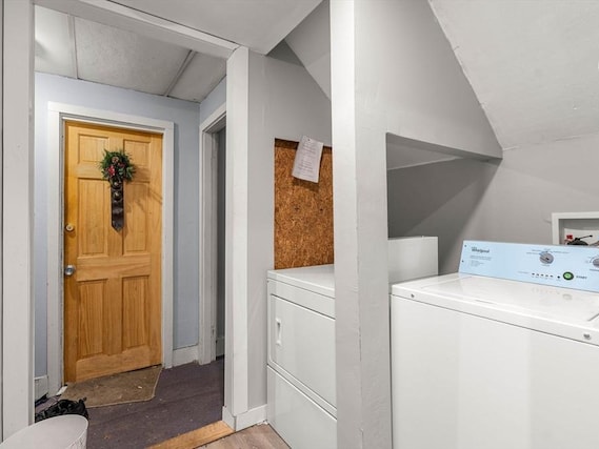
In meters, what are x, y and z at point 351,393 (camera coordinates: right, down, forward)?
(0.19, 0.62, 1.10)

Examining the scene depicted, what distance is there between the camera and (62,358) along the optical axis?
2.24m

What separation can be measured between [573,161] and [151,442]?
8.73 feet

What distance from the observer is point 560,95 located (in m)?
1.33

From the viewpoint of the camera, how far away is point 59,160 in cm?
221

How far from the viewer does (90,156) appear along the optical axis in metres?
2.39

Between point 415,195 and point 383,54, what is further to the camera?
point 415,195

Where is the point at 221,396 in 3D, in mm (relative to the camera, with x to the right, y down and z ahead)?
(-578, 1272, 2161)

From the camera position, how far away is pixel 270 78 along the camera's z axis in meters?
1.85

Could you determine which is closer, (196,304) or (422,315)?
(422,315)

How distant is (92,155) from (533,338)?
2.97 metres

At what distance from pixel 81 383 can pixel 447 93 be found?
3208mm

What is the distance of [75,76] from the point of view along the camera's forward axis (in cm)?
221

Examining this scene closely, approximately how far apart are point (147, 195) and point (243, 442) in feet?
6.75

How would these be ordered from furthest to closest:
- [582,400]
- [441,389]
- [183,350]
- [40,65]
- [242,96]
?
[183,350] > [40,65] > [242,96] > [441,389] > [582,400]

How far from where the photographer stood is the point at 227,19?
151cm

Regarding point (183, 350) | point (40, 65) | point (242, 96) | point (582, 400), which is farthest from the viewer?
point (183, 350)

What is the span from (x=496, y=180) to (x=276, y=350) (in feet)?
5.24

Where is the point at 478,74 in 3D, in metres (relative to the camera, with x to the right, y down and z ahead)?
(0.83, -0.70, 1.43)

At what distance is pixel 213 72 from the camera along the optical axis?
2239mm

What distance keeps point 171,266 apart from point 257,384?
1358mm

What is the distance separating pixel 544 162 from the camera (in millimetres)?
1557

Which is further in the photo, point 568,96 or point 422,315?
point 568,96
